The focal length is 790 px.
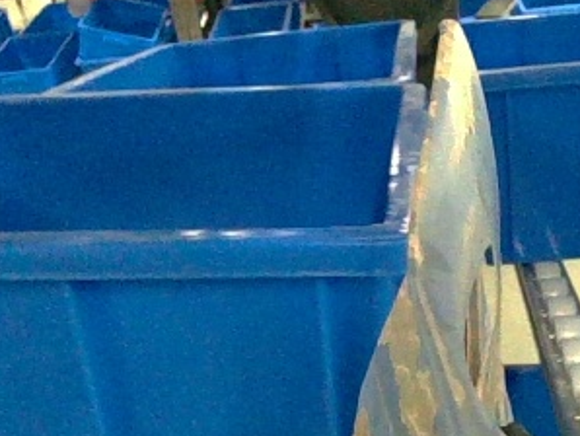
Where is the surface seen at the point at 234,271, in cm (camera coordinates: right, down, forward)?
(-2.0, 2.0, 30.5)

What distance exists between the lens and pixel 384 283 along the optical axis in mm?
299

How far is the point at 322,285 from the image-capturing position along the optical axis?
0.994 ft

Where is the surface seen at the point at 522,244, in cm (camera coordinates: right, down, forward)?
(19.7, 2.1, 64.9)

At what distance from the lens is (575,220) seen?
0.63 meters

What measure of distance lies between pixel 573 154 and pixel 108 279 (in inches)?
16.75

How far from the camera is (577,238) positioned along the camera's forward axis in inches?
25.16

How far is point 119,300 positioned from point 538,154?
40.4 centimetres

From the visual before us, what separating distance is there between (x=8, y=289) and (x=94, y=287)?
0.03 m

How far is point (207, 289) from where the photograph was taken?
1.034 feet

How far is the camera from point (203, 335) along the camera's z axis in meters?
0.32

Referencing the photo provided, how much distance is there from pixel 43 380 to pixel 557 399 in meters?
0.33

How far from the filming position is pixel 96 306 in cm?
32.8

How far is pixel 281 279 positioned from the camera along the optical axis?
0.31 metres

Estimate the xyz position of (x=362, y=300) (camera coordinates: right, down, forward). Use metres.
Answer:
(0.029, 0.032, 0.302)

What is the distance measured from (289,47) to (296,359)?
0.75 meters

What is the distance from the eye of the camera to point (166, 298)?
32.1 cm
